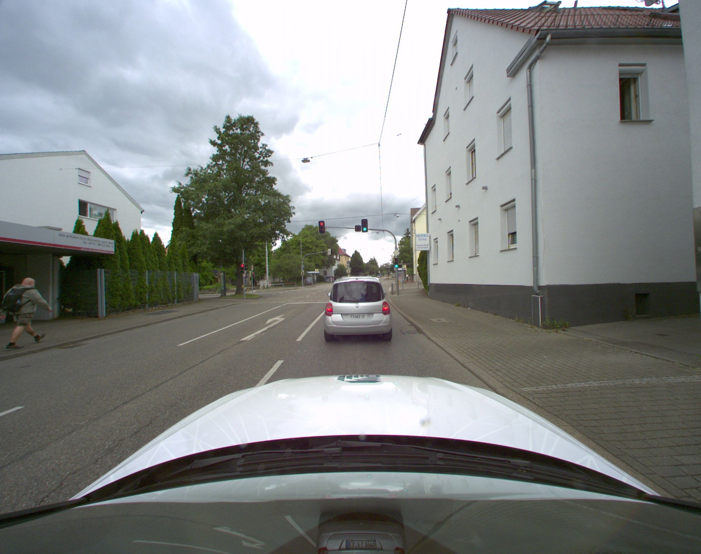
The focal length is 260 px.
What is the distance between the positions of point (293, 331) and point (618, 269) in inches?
336

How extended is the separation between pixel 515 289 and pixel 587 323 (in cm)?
177

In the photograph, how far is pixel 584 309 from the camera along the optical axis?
6482mm

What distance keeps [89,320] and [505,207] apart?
1664cm

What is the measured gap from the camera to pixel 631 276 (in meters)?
6.53

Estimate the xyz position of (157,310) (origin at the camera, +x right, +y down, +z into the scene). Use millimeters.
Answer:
(-10613, 1880, 14059)

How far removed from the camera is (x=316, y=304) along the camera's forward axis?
15.7m

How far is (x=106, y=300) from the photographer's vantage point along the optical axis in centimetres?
1187

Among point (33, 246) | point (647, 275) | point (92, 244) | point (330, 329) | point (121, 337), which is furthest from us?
point (92, 244)

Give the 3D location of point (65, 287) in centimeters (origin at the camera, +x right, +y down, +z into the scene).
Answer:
(-1305, 52, 1178)

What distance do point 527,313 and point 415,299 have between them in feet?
30.5

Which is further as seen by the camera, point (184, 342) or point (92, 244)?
point (92, 244)

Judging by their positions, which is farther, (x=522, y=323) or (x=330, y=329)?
(x=522, y=323)

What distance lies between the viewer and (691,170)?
3568 millimetres

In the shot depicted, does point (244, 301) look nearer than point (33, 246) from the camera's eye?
No

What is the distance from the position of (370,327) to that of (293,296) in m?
19.2

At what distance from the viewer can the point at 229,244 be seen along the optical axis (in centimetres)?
2415

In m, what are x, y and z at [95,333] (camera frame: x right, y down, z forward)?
(-8.33, 1.84, 8.41)

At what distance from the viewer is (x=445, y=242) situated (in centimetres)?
1317

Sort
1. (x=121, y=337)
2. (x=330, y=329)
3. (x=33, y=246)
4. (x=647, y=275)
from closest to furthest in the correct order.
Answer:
(x=330, y=329), (x=647, y=275), (x=121, y=337), (x=33, y=246)

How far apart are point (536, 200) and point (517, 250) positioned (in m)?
1.43

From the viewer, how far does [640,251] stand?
21.5 ft

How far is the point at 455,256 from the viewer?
1201 cm
